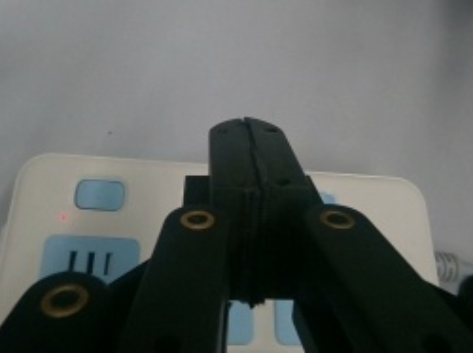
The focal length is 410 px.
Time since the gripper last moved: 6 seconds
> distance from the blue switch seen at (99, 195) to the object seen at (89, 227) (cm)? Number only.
1.2
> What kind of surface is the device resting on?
A plain, pale grey surface
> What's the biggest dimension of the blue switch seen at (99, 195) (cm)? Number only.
1.9
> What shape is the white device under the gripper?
It is a rectangle with rounded corners.
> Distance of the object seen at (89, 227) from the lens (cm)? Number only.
15.3
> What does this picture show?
A black robot gripper is held over a white device with light blue parts, which lies on a pale surface with a cable at its right side.
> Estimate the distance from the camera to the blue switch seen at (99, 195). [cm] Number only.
15.8
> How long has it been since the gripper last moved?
6 seconds
